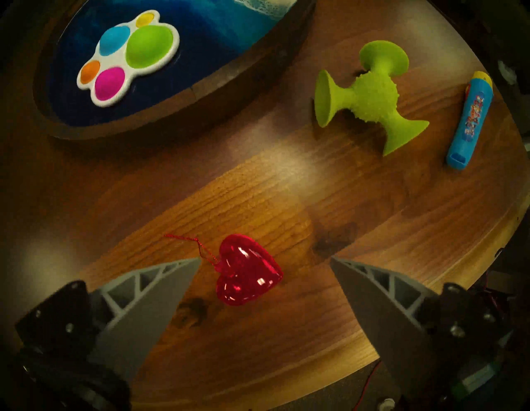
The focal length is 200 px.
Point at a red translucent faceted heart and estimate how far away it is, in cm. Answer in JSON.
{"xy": [249, 271], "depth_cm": 17.4}
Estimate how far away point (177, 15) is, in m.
0.197
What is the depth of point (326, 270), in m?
0.196
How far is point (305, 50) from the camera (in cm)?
20.5
